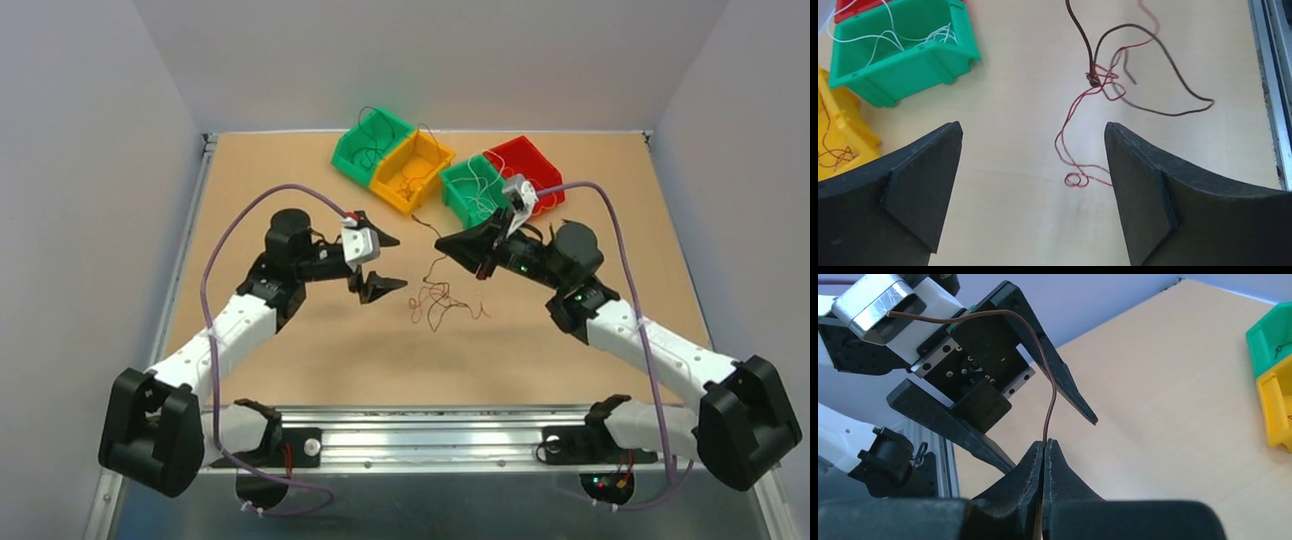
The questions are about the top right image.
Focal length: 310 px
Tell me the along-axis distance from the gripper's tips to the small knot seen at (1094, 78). 18.1 cm
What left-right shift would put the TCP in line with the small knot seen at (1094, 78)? right 7.1 cm
